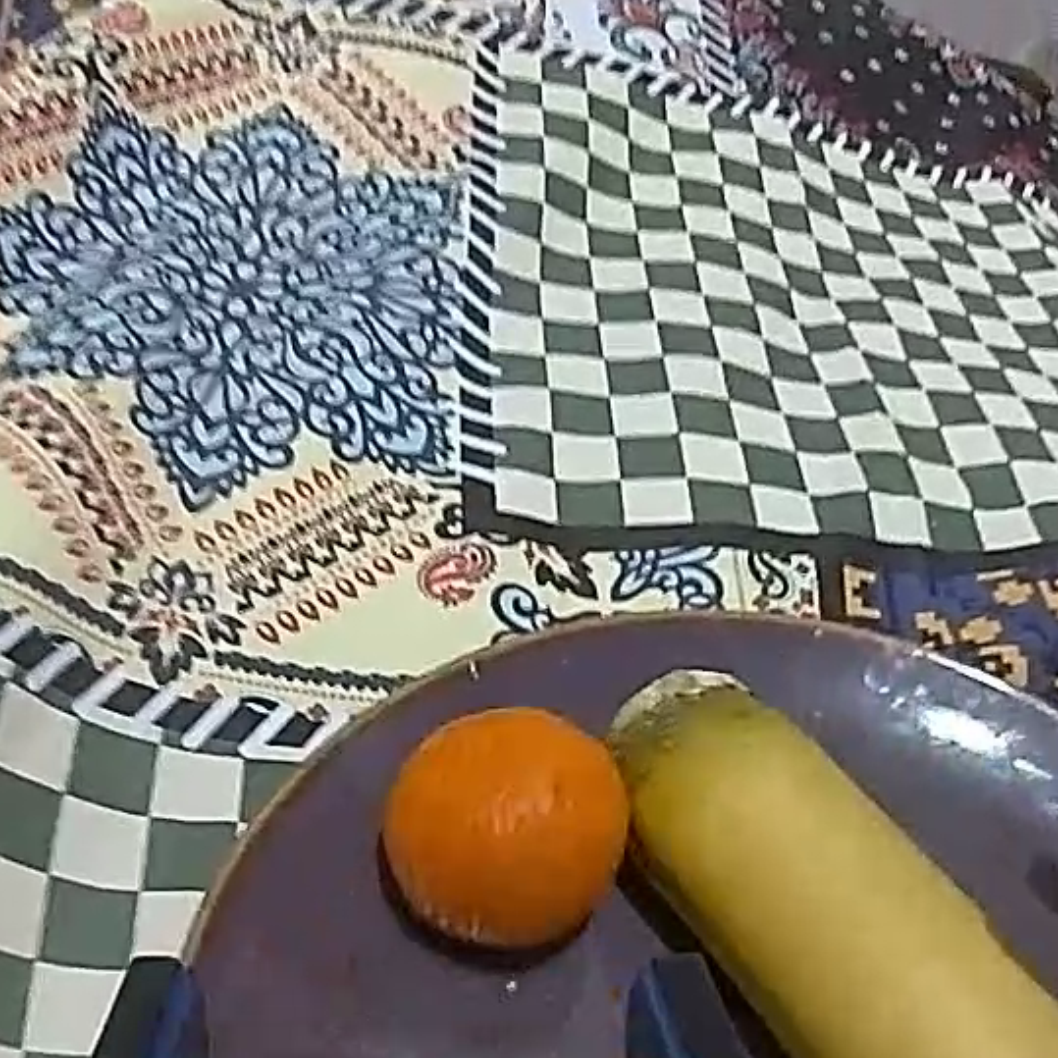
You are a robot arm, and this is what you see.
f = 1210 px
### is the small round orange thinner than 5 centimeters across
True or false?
true

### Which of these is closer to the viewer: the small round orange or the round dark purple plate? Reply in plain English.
The small round orange is closer to the camera.

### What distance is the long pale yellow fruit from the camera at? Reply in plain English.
I'd estimate 16.0 centimeters.

